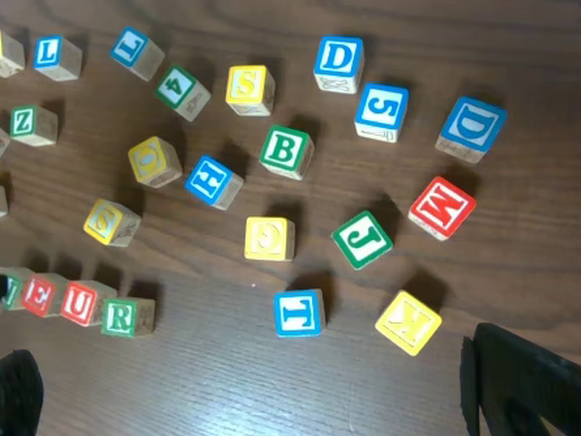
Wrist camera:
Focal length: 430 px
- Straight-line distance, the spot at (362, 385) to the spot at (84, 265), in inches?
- 10.2 inches
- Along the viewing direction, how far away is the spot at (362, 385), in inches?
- 12.1 inches
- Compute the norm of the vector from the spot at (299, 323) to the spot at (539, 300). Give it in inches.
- 6.1 inches
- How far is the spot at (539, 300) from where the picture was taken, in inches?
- 11.5 inches
